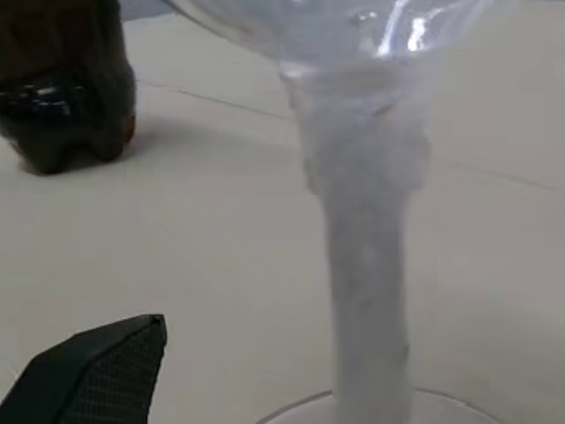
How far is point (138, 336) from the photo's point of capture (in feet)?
0.292

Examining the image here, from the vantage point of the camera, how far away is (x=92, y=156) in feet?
1.129

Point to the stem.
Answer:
(366, 274)

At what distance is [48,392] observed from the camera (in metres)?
0.068

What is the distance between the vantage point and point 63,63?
29.8 centimetres

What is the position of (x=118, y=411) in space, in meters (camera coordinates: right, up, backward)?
(-0.020, -0.025, -0.080)

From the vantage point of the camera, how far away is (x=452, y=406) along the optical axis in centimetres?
13.9

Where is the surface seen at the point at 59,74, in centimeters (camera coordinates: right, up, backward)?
(-9.8, 6.0, -29.8)

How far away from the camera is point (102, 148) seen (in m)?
0.327

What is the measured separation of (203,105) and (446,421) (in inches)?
12.62

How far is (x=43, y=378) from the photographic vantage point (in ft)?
0.232

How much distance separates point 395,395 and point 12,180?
26.8cm

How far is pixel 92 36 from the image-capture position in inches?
11.86
